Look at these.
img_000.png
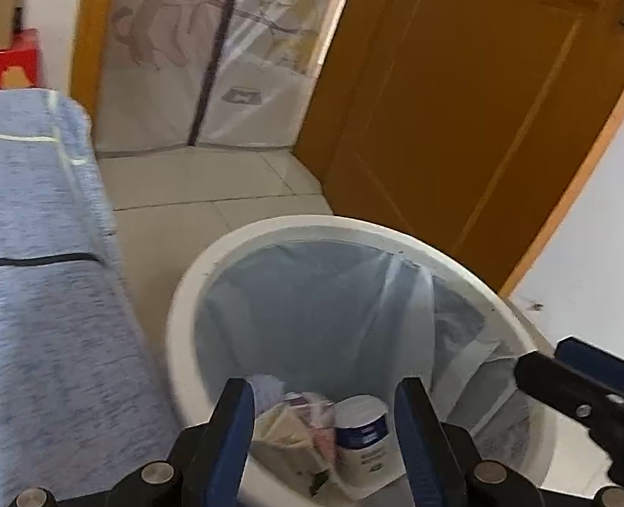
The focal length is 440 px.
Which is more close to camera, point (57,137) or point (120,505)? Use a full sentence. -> Point (57,137) and point (120,505) differ in depth, and the closer of them is point (120,505).
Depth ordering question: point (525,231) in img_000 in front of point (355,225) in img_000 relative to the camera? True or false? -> False
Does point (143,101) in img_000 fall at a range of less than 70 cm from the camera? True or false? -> False
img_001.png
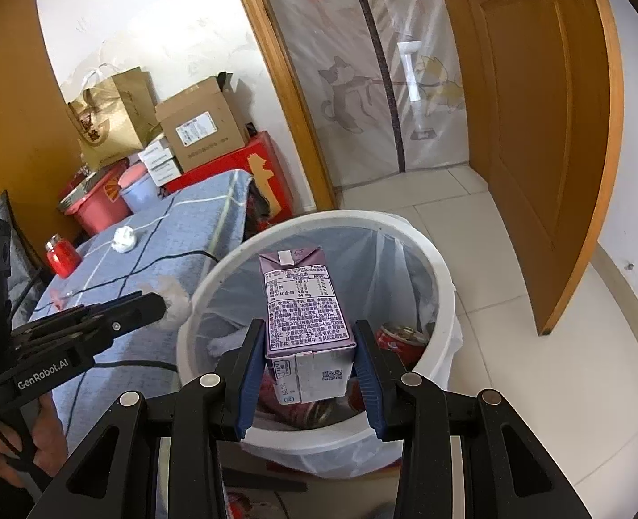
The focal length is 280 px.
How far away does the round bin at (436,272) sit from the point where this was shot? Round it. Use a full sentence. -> The round bin at (436,272) appears at a camera distance of 20 cm.
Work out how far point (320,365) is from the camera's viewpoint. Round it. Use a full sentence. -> Point (320,365) sits 11 cm from the camera.
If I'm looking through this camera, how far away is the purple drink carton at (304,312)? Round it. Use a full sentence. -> Relative to the camera, the purple drink carton at (304,312) sits at a depth of 12 cm.
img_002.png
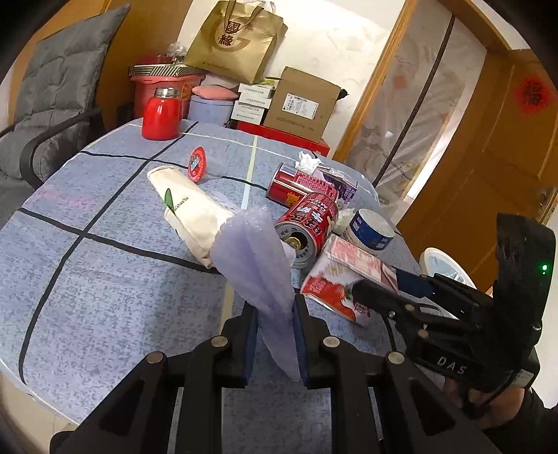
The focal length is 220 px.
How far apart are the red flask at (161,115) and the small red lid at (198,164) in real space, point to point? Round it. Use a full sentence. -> In the real scene, the red flask at (161,115) and the small red lid at (198,164) are separated by 19 cm, point to point.
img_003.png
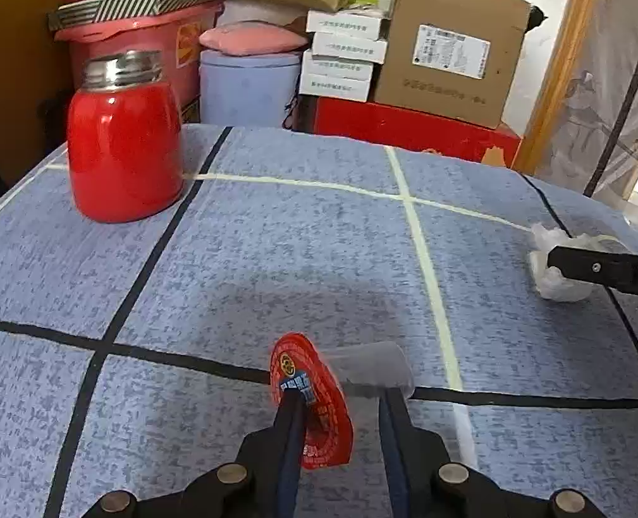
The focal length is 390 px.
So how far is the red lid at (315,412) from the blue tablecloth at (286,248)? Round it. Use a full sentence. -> The Euclidean distance from the red lid at (315,412) to the blue tablecloth at (286,248) measures 12 cm.
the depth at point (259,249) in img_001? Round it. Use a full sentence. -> The photo places point (259,249) in img_001 at a depth of 31 cm.
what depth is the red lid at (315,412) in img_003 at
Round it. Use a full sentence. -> From where the picture was taken, the red lid at (315,412) in img_003 is about 11 cm away.
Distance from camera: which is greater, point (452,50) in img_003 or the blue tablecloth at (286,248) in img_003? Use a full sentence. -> Given point (452,50) in img_003 and the blue tablecloth at (286,248) in img_003, the farther one from the lens is point (452,50) in img_003.
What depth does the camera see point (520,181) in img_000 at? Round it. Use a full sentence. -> The z-distance from the camera to point (520,181) in img_000 is 69 cm.
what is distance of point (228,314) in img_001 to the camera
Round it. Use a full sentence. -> Looking through the camera, point (228,314) in img_001 is about 29 cm away.
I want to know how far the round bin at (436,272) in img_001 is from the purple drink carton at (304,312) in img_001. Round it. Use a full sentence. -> Between the round bin at (436,272) in img_001 and the purple drink carton at (304,312) in img_001, the distance is 13 cm.
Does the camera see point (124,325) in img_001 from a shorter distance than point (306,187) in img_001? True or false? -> True
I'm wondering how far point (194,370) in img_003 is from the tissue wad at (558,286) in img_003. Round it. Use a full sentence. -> Taking depth into account, the tissue wad at (558,286) in img_003 and point (194,370) in img_003 are 21 cm apart.
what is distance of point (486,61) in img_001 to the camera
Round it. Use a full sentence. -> Point (486,61) in img_001 lies at roughly 67 cm from the camera.
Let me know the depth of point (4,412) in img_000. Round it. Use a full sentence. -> The photo places point (4,412) in img_000 at a depth of 14 cm.
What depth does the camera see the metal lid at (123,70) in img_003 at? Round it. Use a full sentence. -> The range from the camera to the metal lid at (123,70) in img_003 is 19 cm.
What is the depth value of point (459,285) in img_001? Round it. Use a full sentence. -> From where the picture was taken, point (459,285) in img_001 is about 79 cm away.
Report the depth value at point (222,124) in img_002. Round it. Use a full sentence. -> Point (222,124) in img_002 lies at roughly 75 cm from the camera.
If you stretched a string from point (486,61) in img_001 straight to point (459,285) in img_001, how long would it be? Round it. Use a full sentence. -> Going straight from point (486,61) in img_001 to point (459,285) in img_001 covers 84 cm.
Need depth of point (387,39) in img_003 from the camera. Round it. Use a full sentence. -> The depth at point (387,39) in img_003 is 57 cm.
